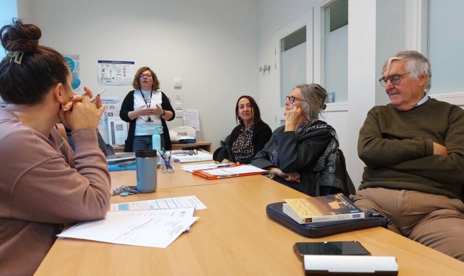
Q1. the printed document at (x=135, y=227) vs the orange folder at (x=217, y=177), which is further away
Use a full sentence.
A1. Between the printed document at (x=135, y=227) and the orange folder at (x=217, y=177), the more distant from the lens is the orange folder.

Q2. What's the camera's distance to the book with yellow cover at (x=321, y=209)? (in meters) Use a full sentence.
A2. The book with yellow cover at (x=321, y=209) has a depth from the camera of 0.830 m.

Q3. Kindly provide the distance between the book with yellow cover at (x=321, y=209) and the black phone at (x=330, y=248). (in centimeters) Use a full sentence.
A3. From the book with yellow cover at (x=321, y=209) to the black phone at (x=330, y=248) it is 16.3 cm.

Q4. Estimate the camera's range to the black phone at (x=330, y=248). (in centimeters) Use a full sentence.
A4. The z-distance from the camera to the black phone at (x=330, y=248) is 67.4 cm.

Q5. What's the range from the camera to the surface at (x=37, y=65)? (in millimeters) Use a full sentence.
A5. The surface at (x=37, y=65) lies at roughly 847 mm from the camera.

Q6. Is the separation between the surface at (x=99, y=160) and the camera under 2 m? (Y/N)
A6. Y

